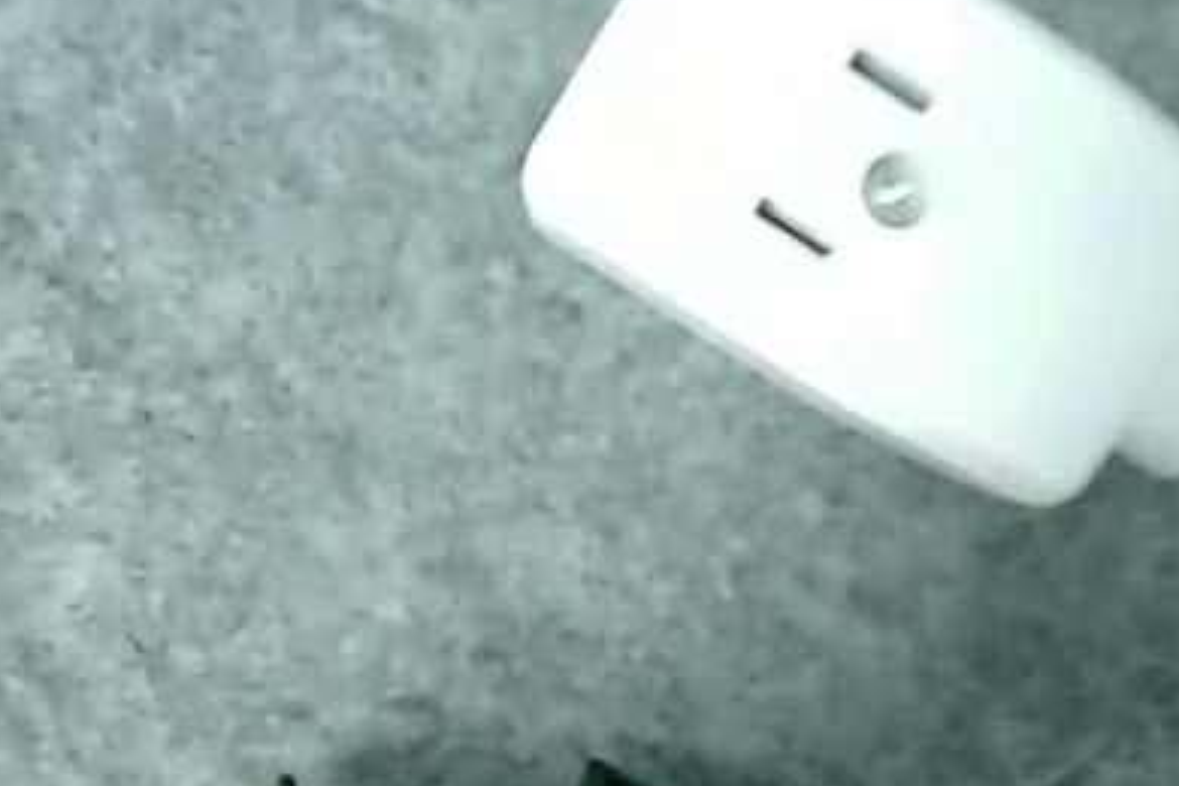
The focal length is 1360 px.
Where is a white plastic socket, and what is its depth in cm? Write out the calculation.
Pixel: (863, 173)
Edges: (810, 400), (1044, 29)
Size in pixels = √((1044 − 810)² + (400 − 29)²) = 439 px
True size ≈ 2.9 cm
Depth = focal length × true size ÷ size in pixels = 1360 × 2.9 ÷ 439 = 9.0 cm
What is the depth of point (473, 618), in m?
0.12
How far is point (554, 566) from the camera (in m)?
0.12
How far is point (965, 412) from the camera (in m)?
0.10
